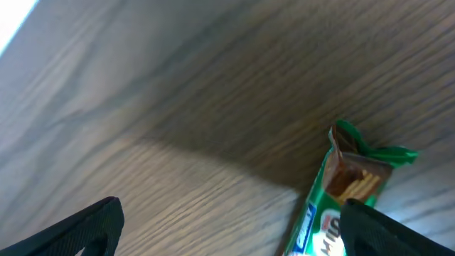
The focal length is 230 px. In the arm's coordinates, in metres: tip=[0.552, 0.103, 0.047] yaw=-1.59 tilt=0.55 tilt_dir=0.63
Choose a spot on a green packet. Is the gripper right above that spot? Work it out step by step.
Green packet: pixel (357, 166)
Where the gripper would land: (255, 181)
Offset right in the picture ≈ 0.053 m
Offset up in the picture ≈ 0.016 m
Picture right, in the arm's axes = (cos(yaw), sin(yaw)) = (cos(-1.59), sin(-1.59)) = (-0.019, -1.000)
Picture up, in the arm's axes = (-sin(yaw), cos(yaw)) = (1.000, -0.019)
Move = offset right * picture right + offset up * picture up = 0.053 * (-0.019, -1.000) + 0.016 * (1.000, -0.019) = (0.015, -0.053) m
Target = tip + move = (0.552, 0.103) + (0.015, -0.053) = (0.567, 0.050) m
Distance to move = sqrt(0.015^2 + (-0.053)^2) = 0.055 m
Lined up (within 0.02 m)? 0.055 >= 0.02, so no
